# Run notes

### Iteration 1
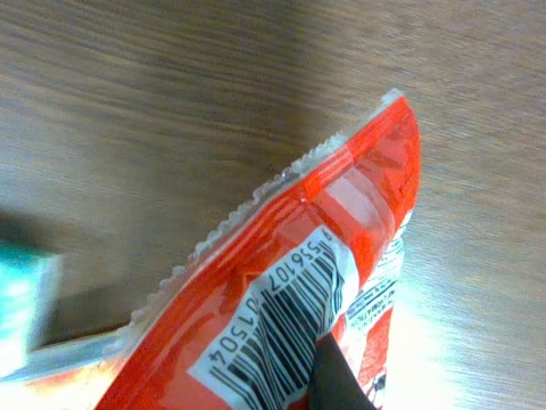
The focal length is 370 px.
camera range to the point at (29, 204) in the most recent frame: 17.1 centimeters.

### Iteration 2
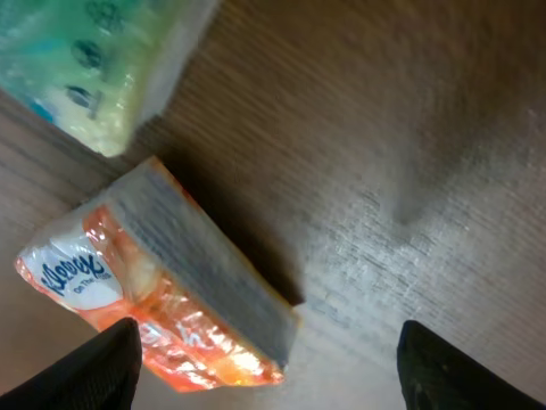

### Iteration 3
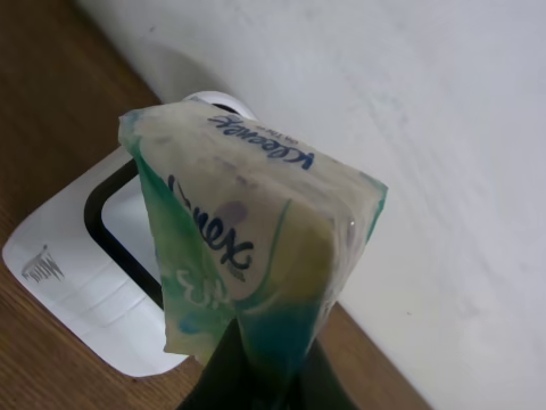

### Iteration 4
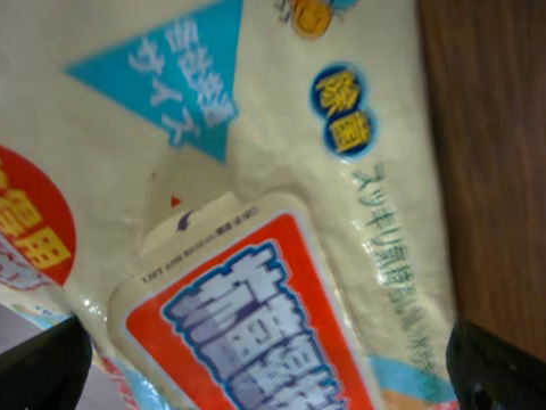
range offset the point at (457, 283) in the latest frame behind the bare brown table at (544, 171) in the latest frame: 2.2 centimeters.
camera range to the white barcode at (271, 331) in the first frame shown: 7.4 centimeters.
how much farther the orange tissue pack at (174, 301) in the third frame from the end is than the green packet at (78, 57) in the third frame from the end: 3.4 centimeters.
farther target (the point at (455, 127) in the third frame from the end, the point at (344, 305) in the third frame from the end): The point at (344, 305) in the third frame from the end.
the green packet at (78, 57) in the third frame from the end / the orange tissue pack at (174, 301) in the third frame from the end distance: 5.9 centimeters.
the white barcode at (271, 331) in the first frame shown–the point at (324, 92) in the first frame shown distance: 12.0 centimeters.
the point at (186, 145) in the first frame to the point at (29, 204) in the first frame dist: 8.0 centimeters.
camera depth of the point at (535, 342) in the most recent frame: 18.8 centimeters.
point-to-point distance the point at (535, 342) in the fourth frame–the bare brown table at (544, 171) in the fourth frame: 10.7 centimeters.
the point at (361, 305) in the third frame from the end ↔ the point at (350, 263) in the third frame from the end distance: 1.9 centimeters.
